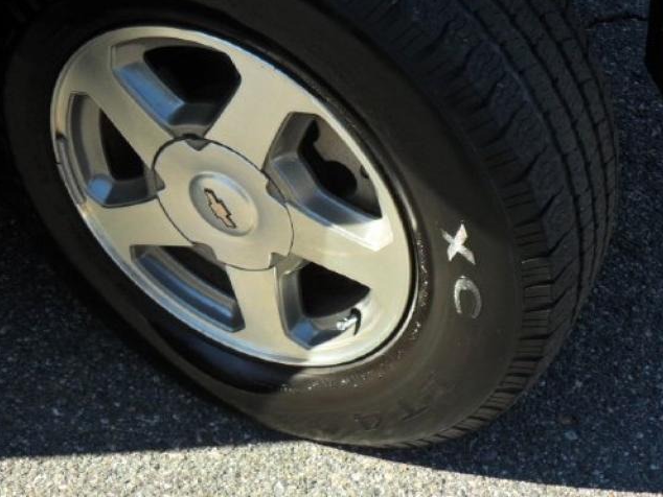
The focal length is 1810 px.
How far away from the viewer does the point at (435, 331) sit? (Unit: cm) 192 cm
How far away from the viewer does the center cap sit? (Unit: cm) 196 cm
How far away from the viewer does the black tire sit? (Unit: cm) 176 cm
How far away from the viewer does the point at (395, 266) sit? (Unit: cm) 191 cm
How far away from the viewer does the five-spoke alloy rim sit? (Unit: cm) 195 cm
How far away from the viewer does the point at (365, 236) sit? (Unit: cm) 191 cm
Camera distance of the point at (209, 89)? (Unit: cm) 200 cm
